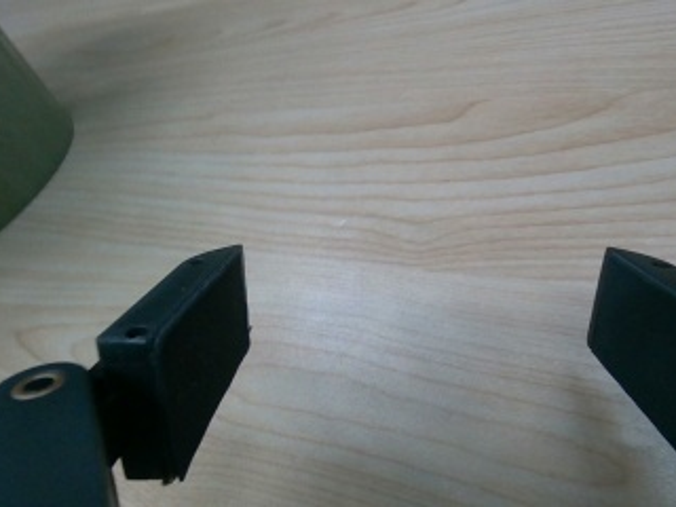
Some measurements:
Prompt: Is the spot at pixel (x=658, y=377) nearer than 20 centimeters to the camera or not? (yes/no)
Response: Yes

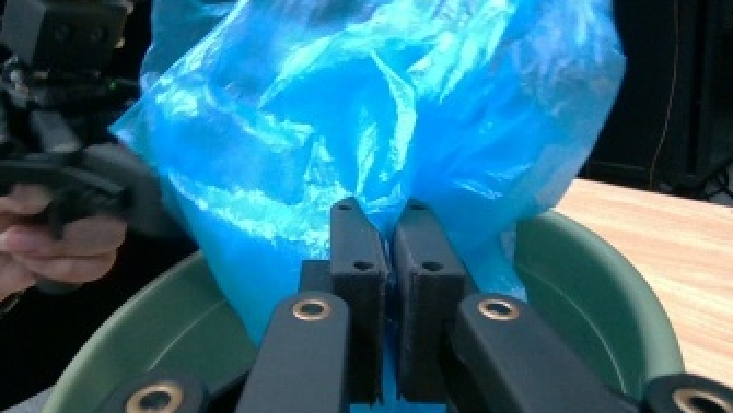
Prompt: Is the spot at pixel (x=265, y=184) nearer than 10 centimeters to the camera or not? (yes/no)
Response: No

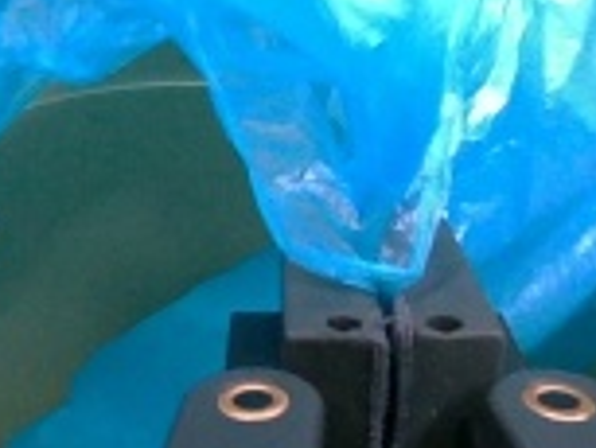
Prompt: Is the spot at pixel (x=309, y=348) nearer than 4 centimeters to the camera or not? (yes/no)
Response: No

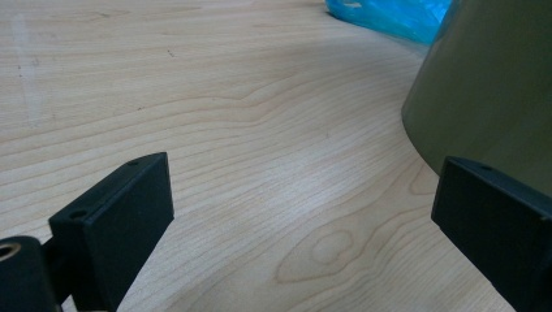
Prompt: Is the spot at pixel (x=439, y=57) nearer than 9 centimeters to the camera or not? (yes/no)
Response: No

